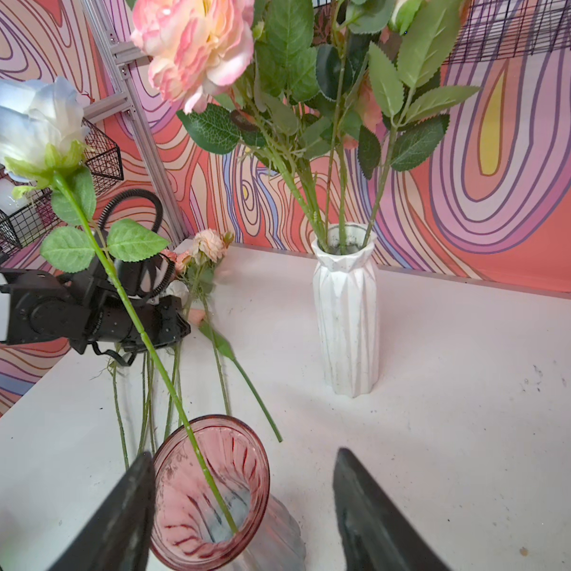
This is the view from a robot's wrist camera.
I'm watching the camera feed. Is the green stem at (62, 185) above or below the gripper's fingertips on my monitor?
Above.
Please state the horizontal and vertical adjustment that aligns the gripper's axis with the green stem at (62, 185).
0.128 metres to the left, then 0.042 metres up.
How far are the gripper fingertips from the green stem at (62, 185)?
Approx. 0.228 metres.
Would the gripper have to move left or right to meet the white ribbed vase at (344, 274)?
Right.
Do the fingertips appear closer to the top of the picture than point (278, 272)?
No.
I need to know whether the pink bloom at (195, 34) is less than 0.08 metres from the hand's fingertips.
No.
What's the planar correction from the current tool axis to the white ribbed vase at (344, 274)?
0.123 metres to the right, then 0.064 metres down.
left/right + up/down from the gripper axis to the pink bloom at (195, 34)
0.019 metres to the left, then 0.121 metres up.
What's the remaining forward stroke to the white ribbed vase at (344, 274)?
Approx. 0.262 metres.
